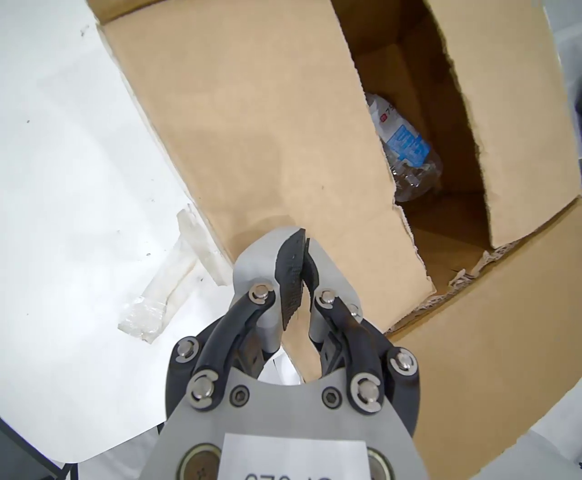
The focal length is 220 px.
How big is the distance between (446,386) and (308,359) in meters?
0.10

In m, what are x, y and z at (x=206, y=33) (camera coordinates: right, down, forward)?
(-0.036, -0.099, 0.096)

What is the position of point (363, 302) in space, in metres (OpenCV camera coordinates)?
(0.056, 0.040, 0.149)

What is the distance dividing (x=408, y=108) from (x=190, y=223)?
0.33m

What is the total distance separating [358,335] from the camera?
0.243ft

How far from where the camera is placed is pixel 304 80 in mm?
111

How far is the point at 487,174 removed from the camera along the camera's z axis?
151 millimetres

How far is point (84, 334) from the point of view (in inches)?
10.06

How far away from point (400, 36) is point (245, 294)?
0.35m

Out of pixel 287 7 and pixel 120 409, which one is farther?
pixel 120 409

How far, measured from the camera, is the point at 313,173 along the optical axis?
12.2 cm

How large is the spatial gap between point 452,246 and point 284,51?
0.21 metres

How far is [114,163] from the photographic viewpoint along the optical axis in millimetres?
233

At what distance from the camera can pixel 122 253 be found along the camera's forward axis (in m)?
0.25

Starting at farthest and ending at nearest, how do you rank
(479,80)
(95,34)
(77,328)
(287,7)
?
(77,328) → (95,34) → (479,80) → (287,7)

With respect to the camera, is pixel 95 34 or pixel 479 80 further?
pixel 95 34

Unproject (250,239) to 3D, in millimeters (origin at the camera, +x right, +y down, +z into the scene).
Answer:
(-17, -2, 120)

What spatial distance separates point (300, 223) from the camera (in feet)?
0.42

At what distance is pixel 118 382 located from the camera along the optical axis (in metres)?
0.27

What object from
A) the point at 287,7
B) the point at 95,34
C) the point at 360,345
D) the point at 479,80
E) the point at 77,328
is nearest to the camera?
the point at 360,345

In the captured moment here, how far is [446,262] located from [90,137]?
1.244 feet

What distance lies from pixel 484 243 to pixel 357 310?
0.564 ft

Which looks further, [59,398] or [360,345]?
[59,398]
